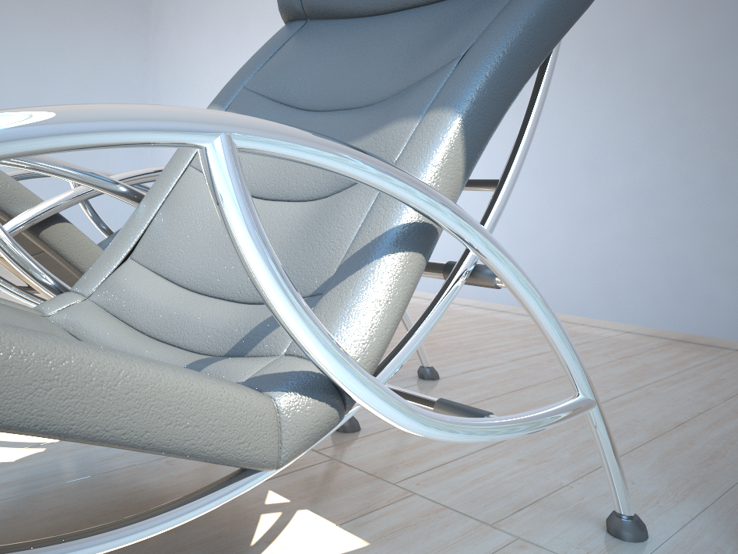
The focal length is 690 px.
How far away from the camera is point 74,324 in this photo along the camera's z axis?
3.57ft

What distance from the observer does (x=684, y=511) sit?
1.41 m

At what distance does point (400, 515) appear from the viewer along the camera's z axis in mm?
1337

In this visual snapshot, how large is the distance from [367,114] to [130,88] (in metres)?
6.10

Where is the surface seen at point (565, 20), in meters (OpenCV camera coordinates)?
(0.28, -0.37, 1.00)

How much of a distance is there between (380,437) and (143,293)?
859mm

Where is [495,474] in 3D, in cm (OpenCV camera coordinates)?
(29, 44, 156)

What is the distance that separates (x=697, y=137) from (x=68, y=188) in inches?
205

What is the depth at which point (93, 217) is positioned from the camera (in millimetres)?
2256

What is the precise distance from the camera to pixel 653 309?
11.1 ft

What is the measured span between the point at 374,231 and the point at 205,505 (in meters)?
0.37

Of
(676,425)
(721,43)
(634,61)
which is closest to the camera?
(676,425)

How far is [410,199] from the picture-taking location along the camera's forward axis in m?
0.75

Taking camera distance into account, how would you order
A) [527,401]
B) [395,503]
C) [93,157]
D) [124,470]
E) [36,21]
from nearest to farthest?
1. [395,503]
2. [124,470]
3. [527,401]
4. [36,21]
5. [93,157]

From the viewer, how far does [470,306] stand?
4.14 metres

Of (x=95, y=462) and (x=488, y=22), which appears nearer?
(x=488, y=22)

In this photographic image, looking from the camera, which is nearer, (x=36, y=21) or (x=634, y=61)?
(x=634, y=61)

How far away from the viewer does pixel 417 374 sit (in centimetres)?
244

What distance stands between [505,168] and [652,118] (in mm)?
2685

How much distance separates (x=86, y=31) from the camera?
6.18m

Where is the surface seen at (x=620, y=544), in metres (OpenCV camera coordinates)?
(0.46, 0.49, 1.26)

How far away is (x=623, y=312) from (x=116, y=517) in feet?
9.31

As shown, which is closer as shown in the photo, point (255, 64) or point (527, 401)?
point (255, 64)
